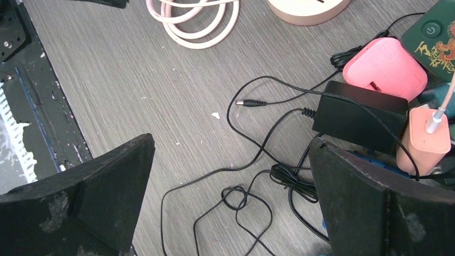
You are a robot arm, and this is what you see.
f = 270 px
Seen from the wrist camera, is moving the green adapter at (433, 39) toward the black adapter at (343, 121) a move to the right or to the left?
left

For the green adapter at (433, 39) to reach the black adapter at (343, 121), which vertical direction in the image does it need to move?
down

